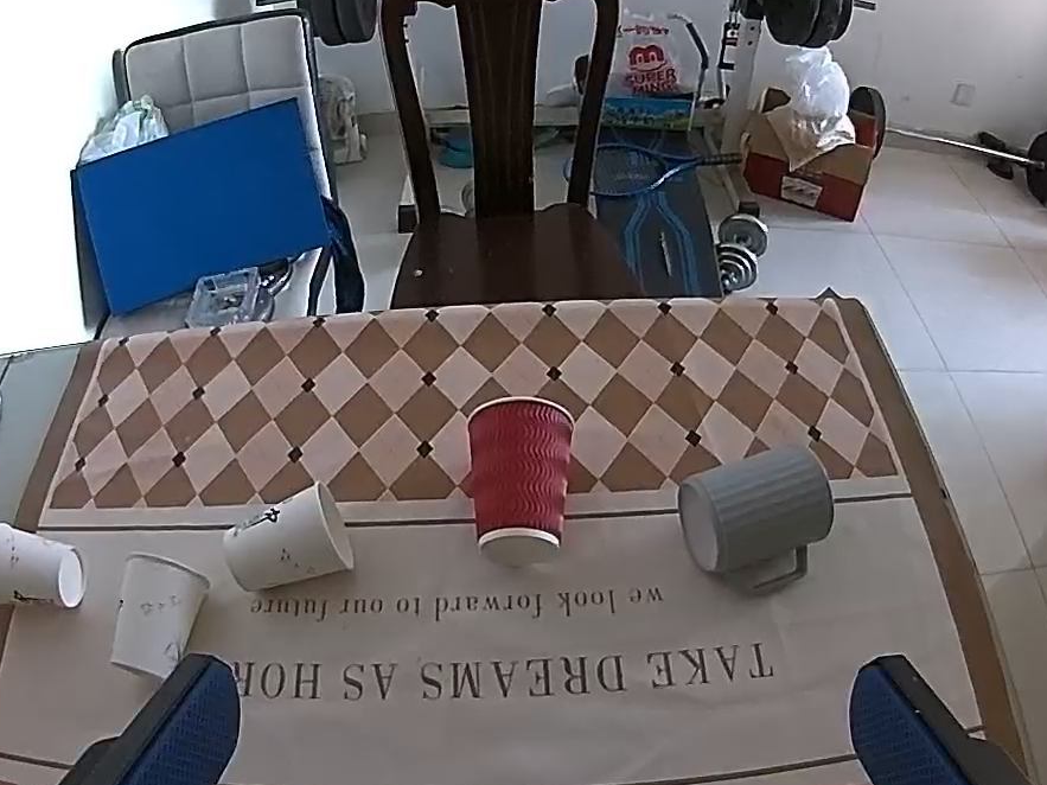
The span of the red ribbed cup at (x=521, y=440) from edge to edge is eight centimetres.
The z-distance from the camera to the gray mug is fifty-four centimetres.
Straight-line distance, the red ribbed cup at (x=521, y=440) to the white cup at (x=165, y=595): thirty-one centimetres.
